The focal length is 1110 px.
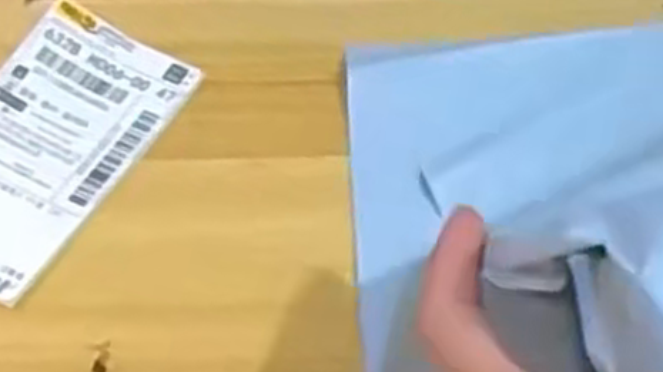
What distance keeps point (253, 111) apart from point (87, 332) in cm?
11.8

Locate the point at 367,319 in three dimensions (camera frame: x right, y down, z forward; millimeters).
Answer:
(13, 49, 404)

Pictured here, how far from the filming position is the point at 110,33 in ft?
1.576

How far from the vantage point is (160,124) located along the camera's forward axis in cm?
45.5

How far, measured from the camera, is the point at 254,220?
0.432 m

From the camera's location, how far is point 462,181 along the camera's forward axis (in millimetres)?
436

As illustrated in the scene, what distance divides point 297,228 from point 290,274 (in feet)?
0.068

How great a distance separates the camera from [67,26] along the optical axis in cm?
47.7

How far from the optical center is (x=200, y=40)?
0.489 m

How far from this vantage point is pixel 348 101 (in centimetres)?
46.0

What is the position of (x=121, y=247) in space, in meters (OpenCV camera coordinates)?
(-0.081, 0.024, 0.422)

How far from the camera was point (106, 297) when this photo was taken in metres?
0.410

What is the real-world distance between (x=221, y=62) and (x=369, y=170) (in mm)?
88

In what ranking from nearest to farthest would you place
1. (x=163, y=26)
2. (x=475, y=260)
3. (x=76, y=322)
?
1. (x=475, y=260)
2. (x=76, y=322)
3. (x=163, y=26)

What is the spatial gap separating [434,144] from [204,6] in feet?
0.445

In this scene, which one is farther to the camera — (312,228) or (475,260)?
(312,228)

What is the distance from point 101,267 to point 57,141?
0.066 metres

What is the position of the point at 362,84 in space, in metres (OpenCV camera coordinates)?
(0.013, -0.042, 0.462)

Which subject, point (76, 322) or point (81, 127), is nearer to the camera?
point (76, 322)

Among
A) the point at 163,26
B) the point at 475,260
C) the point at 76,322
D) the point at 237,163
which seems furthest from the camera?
the point at 163,26

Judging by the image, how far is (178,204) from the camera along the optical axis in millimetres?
435
